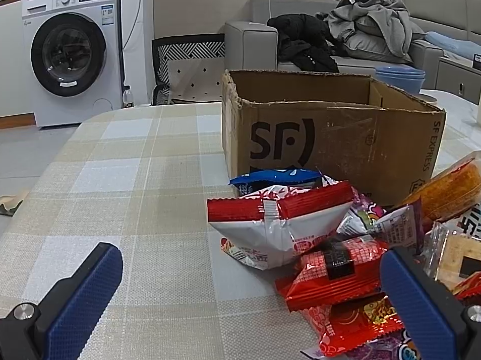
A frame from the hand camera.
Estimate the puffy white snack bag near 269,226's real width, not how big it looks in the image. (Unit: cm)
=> 6.3 cm
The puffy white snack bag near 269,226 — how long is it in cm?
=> 9.7 cm
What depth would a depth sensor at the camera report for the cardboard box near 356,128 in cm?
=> 33.3 cm
